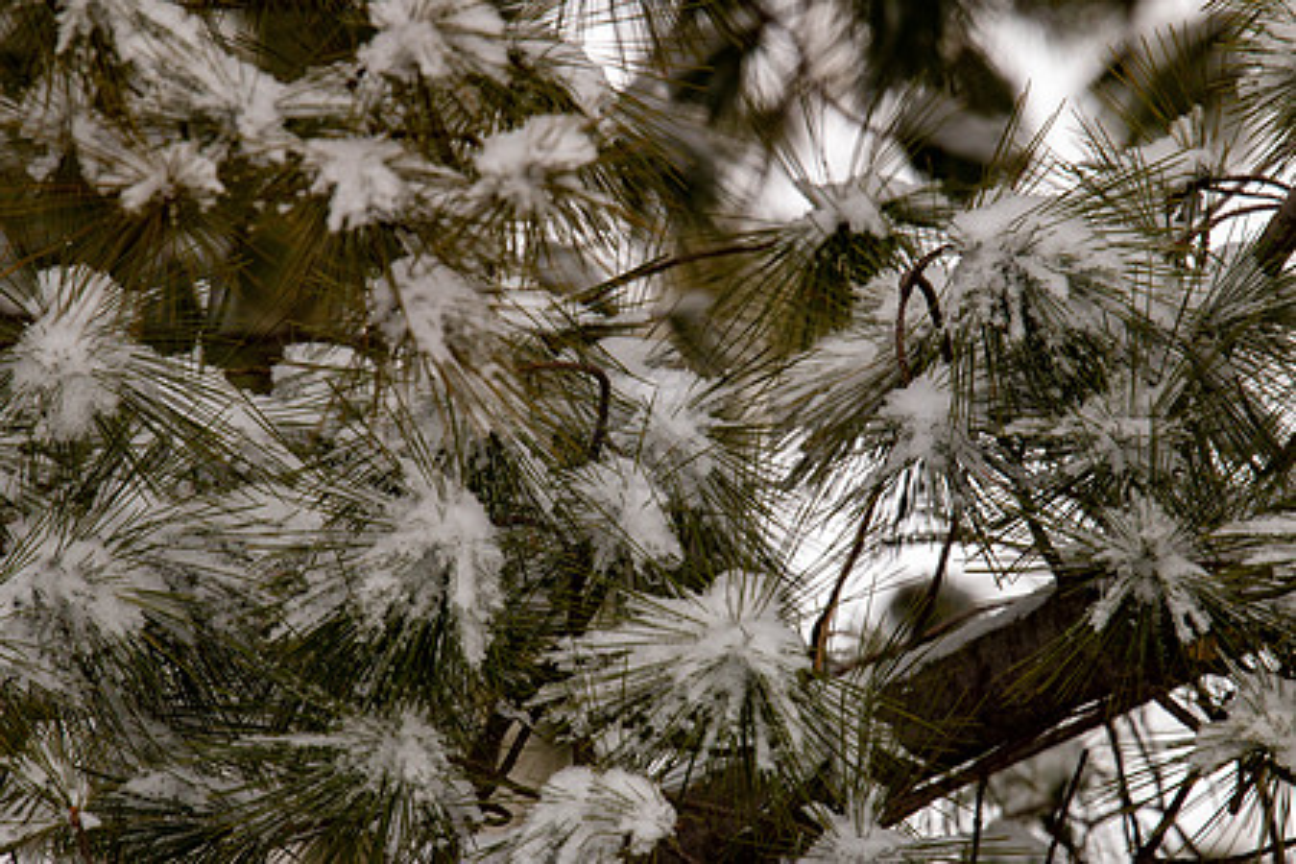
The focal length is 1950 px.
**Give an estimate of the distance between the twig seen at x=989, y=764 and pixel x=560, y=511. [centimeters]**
Approximately 28.6 cm

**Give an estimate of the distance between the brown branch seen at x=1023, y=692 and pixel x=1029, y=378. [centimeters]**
Approximately 19.4 cm

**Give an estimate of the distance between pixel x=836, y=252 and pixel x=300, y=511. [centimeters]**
Approximately 32.9 cm

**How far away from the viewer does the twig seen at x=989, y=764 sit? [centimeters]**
Approximately 110.3 cm

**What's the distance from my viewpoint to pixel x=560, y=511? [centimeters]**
Approximately 105.0 cm

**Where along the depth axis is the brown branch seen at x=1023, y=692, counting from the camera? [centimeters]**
Approximately 109.1 cm

